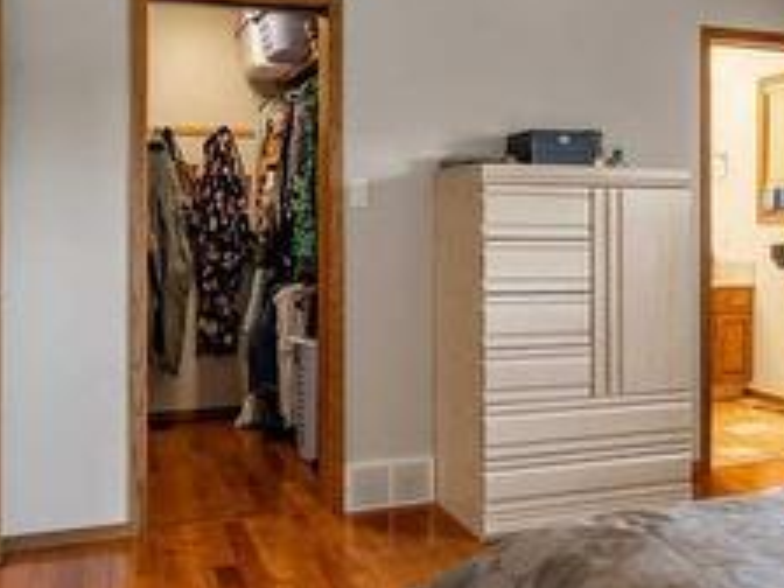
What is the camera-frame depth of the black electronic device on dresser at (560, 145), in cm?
309.2
